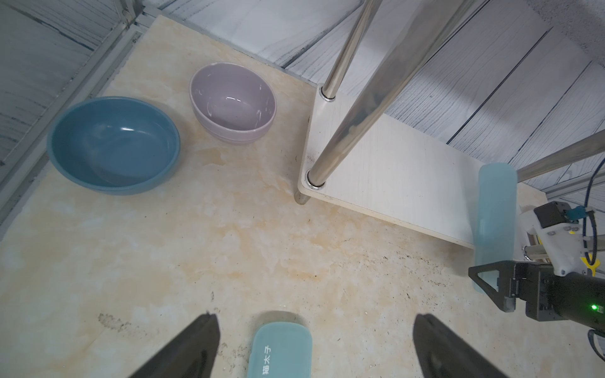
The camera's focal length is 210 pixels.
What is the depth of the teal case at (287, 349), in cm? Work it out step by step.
True span: about 7.2 cm
Edge pixels: (251, 349), (311, 349)
Span in pixels = 311 - 251 = 60 px
Depth = focal length * true span / span in pixels = 210 * 7.2 / 60 = 25.2 cm
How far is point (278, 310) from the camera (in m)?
0.277
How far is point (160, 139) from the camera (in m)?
0.281
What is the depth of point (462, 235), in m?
0.360
